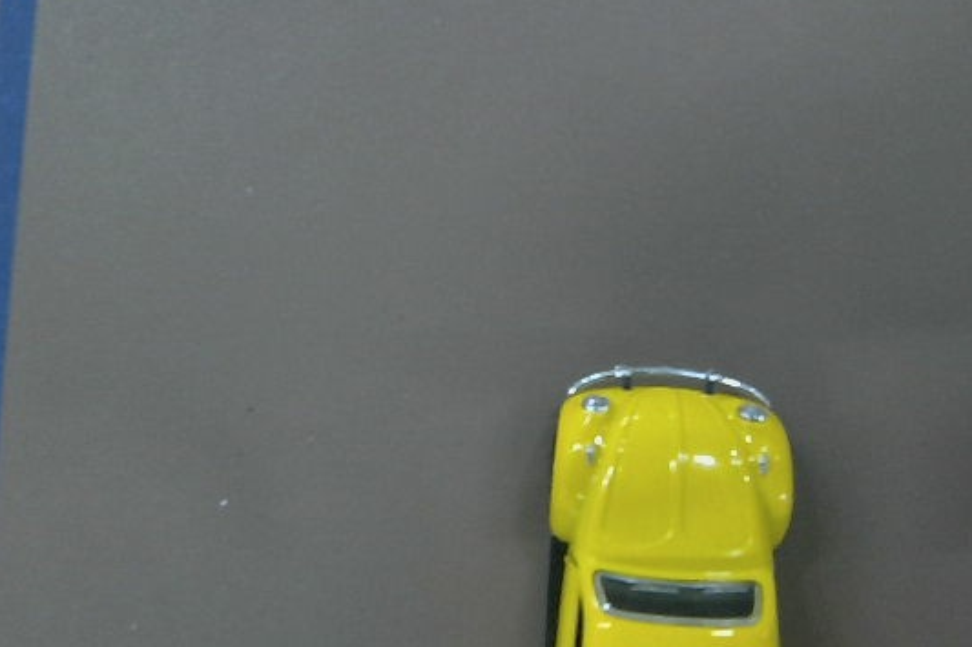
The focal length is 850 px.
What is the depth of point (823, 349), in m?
0.195
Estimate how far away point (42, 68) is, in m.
0.210
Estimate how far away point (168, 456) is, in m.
0.195
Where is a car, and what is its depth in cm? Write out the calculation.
Position in the image: (673, 460)
Edges: (554, 534), (780, 541)
Apparent span = sqrt((780 - 554)**2 + (541 - 534)**2) = 226 px
Actual span ~ 4.5 cm
Depth = focal length * actual span / apparent span = 850 * 4.5 / 226 = 16.9 cm
